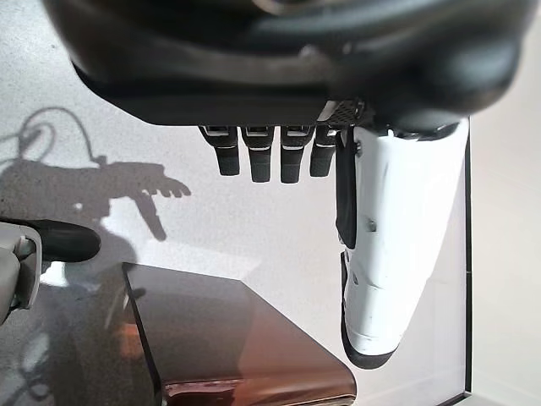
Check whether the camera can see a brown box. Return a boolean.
true
